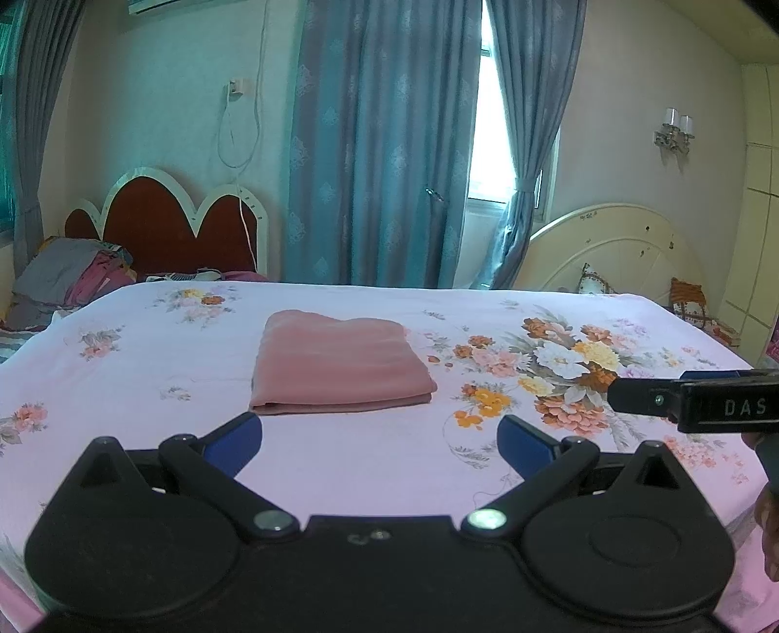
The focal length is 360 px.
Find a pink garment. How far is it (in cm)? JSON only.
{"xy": [338, 363], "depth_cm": 49.2}
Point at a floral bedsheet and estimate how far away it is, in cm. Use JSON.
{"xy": [145, 369], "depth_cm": 46.8}
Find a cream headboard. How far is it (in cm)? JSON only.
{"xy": [613, 253], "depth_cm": 176.3}
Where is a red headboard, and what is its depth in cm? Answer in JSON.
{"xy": [165, 230], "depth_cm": 156.6}
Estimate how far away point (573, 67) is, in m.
1.312
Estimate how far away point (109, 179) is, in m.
1.475
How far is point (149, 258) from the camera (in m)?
1.592
